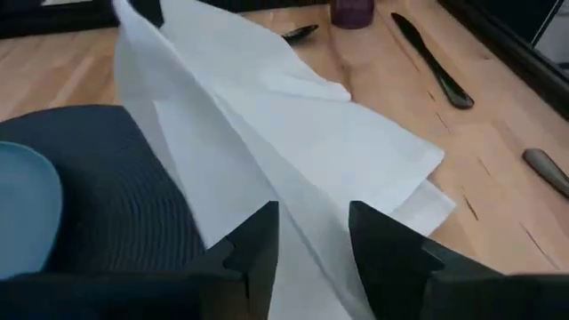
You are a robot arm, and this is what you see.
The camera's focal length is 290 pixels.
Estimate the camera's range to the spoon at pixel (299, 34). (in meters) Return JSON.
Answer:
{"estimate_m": 0.395}
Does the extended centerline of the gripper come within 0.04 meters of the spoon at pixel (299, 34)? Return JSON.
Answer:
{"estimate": false}
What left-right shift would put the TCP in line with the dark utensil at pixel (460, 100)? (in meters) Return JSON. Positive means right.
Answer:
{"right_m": 0.165}
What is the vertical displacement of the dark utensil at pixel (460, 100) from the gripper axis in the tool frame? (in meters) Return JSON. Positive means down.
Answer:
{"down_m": -0.012}
